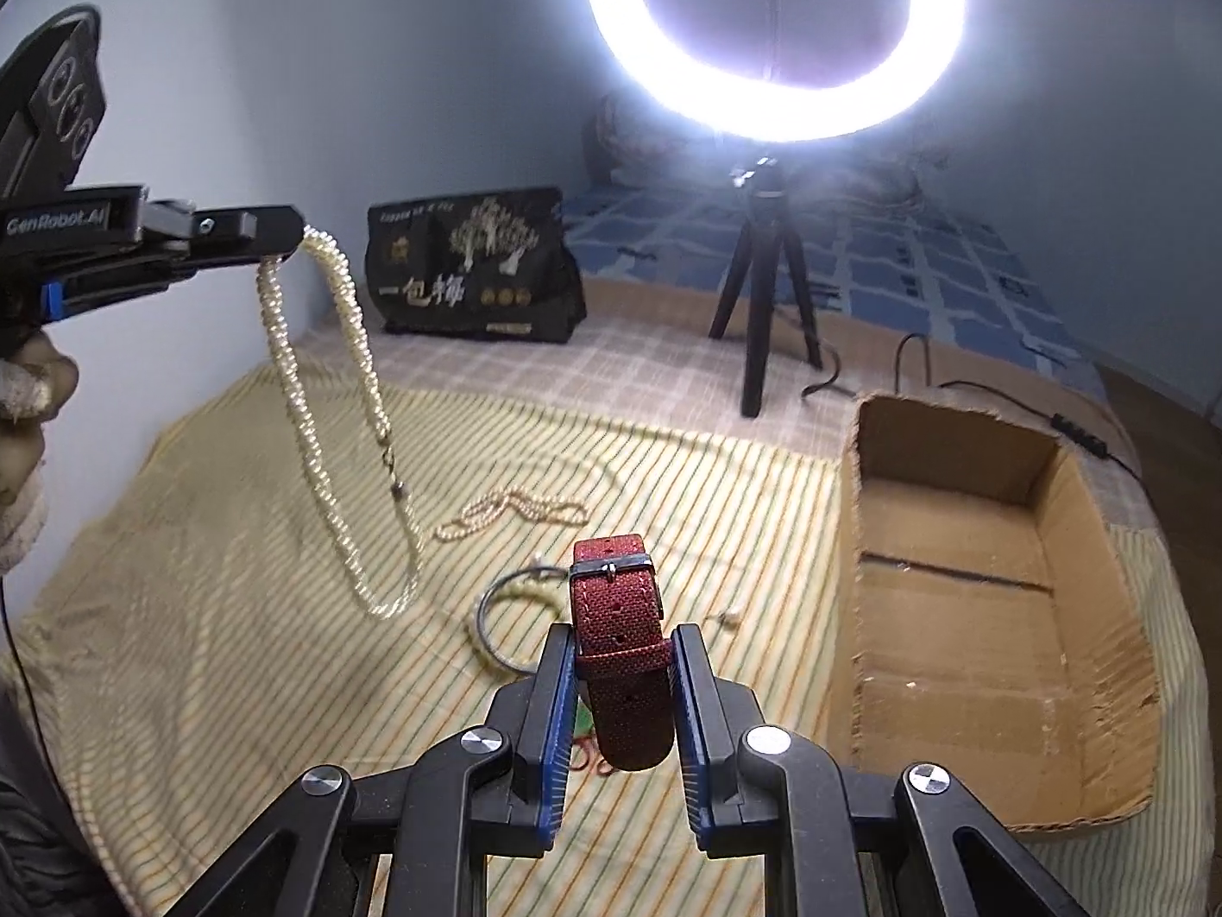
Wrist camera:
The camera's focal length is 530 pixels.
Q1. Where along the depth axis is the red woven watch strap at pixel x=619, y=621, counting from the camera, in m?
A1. around 0.107 m

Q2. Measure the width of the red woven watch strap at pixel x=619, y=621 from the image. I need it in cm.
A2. around 1.9 cm

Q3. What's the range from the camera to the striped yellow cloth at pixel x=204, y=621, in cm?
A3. around 27.6 cm

